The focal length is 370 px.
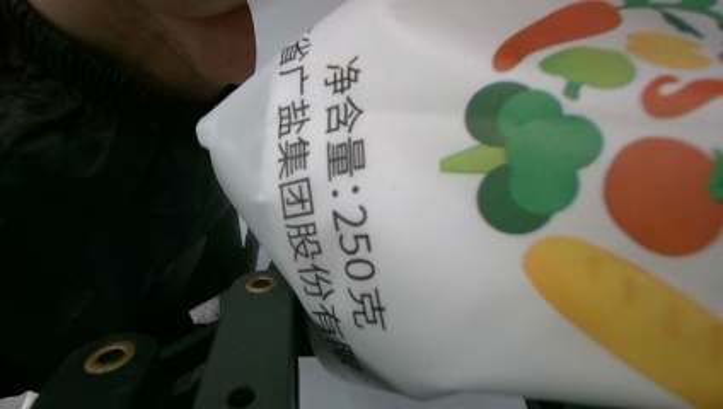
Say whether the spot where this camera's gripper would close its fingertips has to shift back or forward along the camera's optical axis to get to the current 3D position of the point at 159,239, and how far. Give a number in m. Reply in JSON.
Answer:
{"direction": "forward", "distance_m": 0.039}

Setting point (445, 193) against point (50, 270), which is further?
point (50, 270)

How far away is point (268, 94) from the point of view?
0.258ft

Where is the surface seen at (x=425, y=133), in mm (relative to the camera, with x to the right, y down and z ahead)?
(11, -12, 64)

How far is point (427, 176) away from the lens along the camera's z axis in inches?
2.47

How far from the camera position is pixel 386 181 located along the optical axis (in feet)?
0.211

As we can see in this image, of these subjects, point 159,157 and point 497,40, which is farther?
point 159,157

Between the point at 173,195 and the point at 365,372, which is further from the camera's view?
the point at 173,195

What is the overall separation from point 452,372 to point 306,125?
53 mm

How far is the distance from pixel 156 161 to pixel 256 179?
82mm

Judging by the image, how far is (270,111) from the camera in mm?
77

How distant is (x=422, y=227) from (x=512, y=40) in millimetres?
35

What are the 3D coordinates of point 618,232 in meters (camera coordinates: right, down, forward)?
(0.037, 0.004, 0.053)

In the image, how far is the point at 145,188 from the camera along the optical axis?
139 mm

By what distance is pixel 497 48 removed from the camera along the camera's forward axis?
6.2cm

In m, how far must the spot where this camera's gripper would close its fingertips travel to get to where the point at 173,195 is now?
0.090

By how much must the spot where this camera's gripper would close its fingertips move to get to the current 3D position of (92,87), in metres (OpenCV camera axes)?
(-0.096, -0.045, 0.008)

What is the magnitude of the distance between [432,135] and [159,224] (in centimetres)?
12.8

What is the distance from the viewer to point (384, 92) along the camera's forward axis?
0.067m

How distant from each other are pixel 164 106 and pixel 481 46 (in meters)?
0.116

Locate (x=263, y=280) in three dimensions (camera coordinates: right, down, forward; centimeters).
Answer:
(-2.3, 1.8, 8.9)

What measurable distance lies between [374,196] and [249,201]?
3.0 cm

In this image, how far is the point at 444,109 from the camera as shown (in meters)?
0.063

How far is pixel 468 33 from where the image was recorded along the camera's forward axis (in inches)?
2.52

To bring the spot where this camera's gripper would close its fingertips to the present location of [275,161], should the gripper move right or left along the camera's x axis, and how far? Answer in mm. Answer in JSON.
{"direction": "left", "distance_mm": 26}
